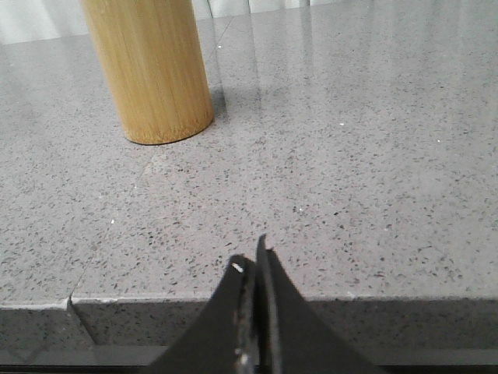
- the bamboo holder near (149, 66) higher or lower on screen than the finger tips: higher
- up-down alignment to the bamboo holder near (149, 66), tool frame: up by 4.8 centimeters
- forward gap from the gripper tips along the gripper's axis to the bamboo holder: 19.2 centimeters
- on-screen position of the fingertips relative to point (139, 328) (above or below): above
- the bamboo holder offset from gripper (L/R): left by 7.5 centimeters
